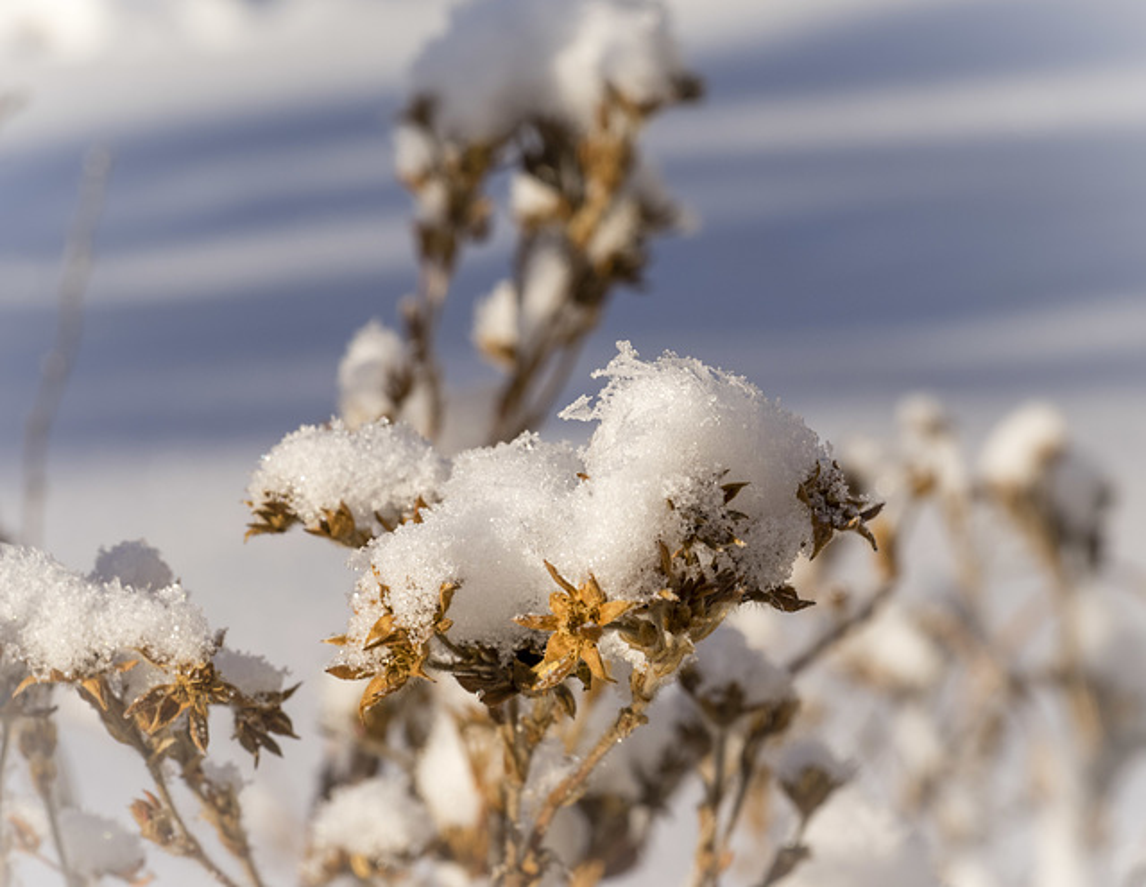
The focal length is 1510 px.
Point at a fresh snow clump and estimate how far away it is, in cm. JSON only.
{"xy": [595, 506], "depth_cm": 15.3}
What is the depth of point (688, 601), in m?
0.151
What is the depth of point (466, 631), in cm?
16.4
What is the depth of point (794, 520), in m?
0.154
